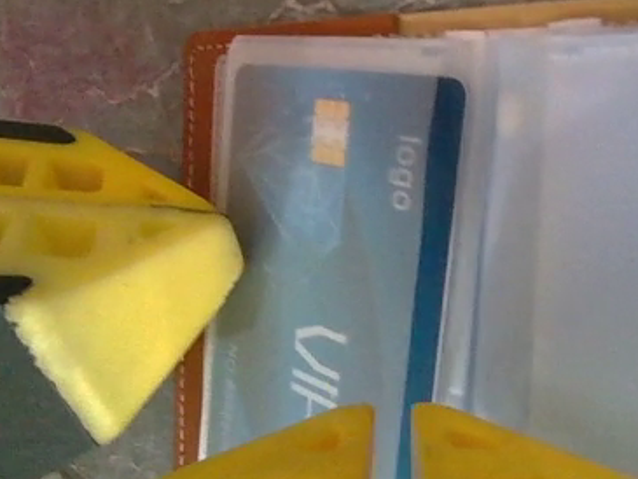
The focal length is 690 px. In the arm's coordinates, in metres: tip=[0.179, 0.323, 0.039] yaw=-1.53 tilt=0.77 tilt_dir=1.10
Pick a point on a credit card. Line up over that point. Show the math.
Credit card: pixel (338, 184)
Where the gripper would land: (465, 397)
Gap right in the image ≈ -0.027 m
Gap up in the image ≈ 0.032 m
Image right, in the arm's axes = (cos(yaw), sin(yaw)) = (cos(-1.53), sin(-1.53)) = (0.041, -0.999)
Image up, in the arm's axes = (-sin(yaw), cos(yaw)) = (0.999, 0.041)
Move = gap right × image right + gap up × image up = -0.027 × (0.041, -0.999) + 0.032 × (0.999, 0.041) = (0.031, 0.028) m
Target = tip + move = (0.179, 0.323) + (0.031, 0.028) = (0.210, 0.351) m
Distance to move = √(0.031² + 0.028²) = 0.042 m
Lined up to begin with (within 0.02 m)? 0.042 ≥ 0.02, so no
